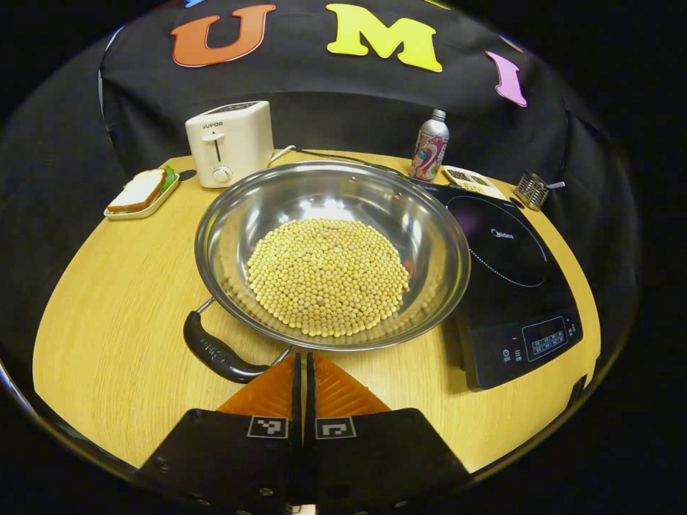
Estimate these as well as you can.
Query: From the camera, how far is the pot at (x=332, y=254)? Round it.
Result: 10 inches
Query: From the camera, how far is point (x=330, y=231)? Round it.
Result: 11 inches
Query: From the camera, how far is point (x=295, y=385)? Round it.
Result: 4 inches
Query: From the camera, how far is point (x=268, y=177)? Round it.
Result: 10 inches
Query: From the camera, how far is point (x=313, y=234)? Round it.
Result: 10 inches
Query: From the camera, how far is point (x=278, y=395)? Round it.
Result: 3 inches
